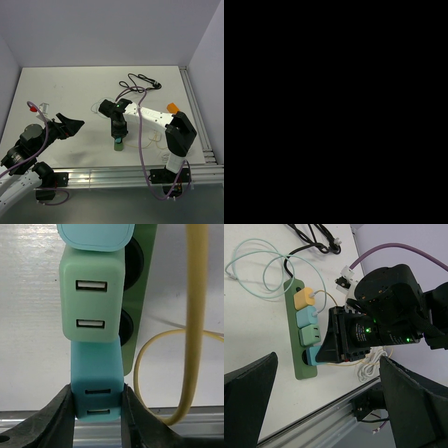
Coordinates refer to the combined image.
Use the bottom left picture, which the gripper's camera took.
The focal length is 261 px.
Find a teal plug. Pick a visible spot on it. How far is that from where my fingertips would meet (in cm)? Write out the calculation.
Where the fingertips would meet: pixel (98, 391), depth: about 14.9 cm
Teal plug: pixel (97, 380), depth: about 12.7 cm
Forward = object depth - fingertip depth = 12.7 - 14.9 = -2.2 cm
Right of the fingertips: about 0.0 cm
Down from the fingertips: about -0.8 cm
Straight-line distance = sqrt(forward^2 + right^2 + down^2) = sqrt((-2.2)^2 + 0.0^2 + (-0.8)^2) = 2.3 cm
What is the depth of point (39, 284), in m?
0.184
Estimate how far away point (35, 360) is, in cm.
23.5
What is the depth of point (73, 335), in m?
0.118
